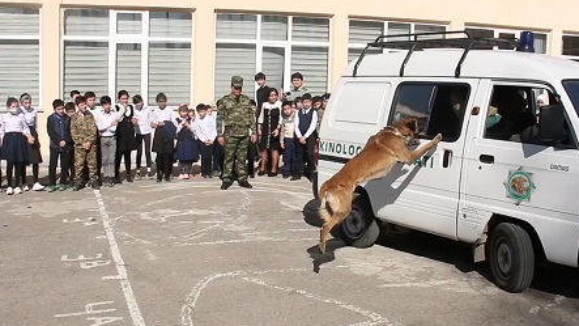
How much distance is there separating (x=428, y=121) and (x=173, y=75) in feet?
34.0

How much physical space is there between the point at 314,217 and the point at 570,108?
451 cm

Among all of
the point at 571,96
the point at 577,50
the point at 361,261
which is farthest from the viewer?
the point at 577,50

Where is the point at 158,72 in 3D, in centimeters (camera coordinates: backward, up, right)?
(-1666, 213, -308)

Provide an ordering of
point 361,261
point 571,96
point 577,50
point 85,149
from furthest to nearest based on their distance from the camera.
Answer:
point 577,50, point 85,149, point 361,261, point 571,96

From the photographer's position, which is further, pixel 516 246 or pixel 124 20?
pixel 124 20

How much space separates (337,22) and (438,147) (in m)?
10.8

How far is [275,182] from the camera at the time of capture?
44.2 feet

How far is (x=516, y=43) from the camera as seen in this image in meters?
7.68

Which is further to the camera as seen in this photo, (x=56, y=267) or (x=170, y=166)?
(x=170, y=166)

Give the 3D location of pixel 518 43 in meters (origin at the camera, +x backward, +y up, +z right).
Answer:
(-7.67, 1.29, 2.48)

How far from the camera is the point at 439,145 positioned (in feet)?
23.7

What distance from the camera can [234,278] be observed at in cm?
714

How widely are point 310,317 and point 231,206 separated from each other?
5128 millimetres

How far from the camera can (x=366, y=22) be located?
59.1 feet

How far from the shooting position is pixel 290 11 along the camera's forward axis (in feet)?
55.9

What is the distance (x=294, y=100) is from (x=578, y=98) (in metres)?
8.60

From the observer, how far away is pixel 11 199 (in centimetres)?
1157

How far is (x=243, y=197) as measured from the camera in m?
11.8

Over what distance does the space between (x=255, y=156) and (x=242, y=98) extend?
2240mm

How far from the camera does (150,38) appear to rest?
1642 cm

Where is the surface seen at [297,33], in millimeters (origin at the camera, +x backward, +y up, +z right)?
(-17503, 3198, 194)

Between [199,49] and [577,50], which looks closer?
[199,49]
